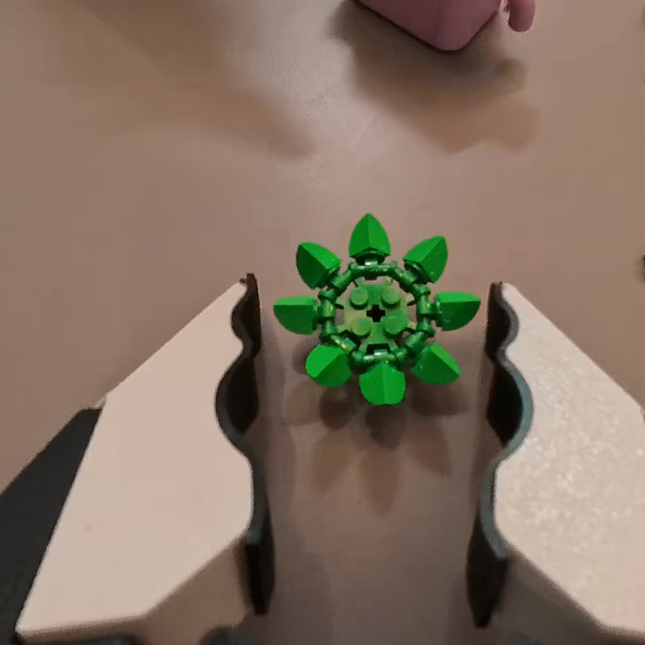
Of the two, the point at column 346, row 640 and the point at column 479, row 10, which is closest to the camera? the point at column 346, row 640
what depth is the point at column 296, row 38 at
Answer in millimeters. 198 millimetres
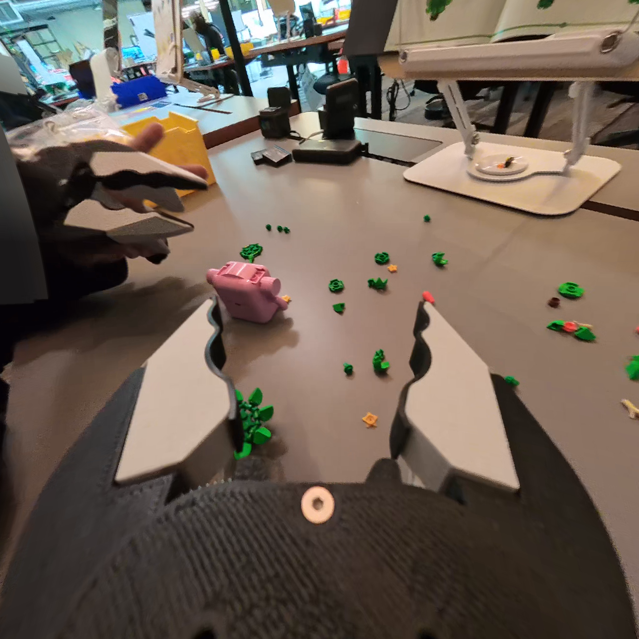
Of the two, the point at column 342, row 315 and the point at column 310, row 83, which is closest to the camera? the point at column 342, row 315
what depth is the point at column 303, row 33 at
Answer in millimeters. 2283 millimetres
